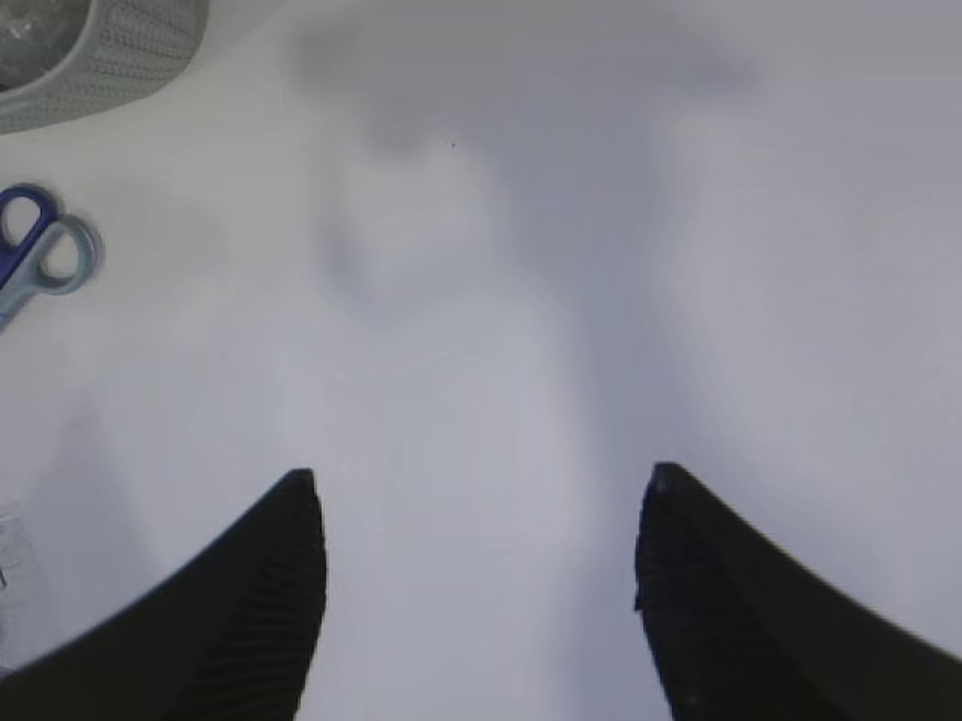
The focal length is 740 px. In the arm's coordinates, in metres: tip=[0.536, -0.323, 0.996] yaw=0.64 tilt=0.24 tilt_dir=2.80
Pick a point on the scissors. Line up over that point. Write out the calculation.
Scissors: pixel (24, 277)
Spot straight below the gripper: (529, 285)
Offset right in the image ≈ -0.223 m
Offset up in the image ≈ -0.001 m
Image right, in the arm's axes = (cos(yaw), sin(yaw)) = (cos(0.64), sin(0.64)) = (0.802, 0.597)
Image up, in the arm's axes = (-sin(yaw), cos(yaw)) = (-0.597, 0.802)
Move = offset right × image right + offset up × image up = -0.223 × (0.802, 0.597) + (-0.001) × (-0.597, 0.802) = (-0.178, -0.134) m
Target = tip + move = (0.536, -0.323) + (-0.178, -0.134) = (0.358, -0.457) m
Distance to move = √((-0.178)² + (-0.134)²) = 0.223 m
Lined up to begin with (within 0.02 m)? 0.223 ≥ 0.02, so no
